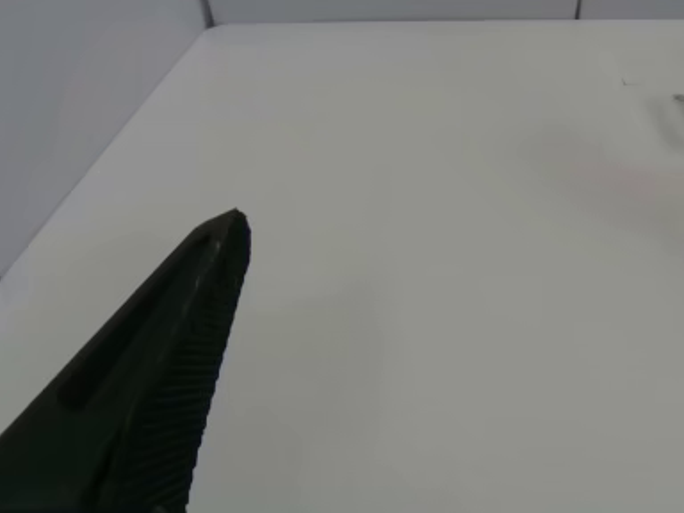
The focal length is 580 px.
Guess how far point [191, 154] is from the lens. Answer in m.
~0.444 meters
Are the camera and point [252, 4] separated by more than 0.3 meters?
yes
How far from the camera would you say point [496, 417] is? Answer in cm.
~25.1 centimeters
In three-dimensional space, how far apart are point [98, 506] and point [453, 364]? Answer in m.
~0.225 meters
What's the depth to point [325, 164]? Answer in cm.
~41.5 centimeters
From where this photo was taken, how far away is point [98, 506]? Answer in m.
~0.067 meters
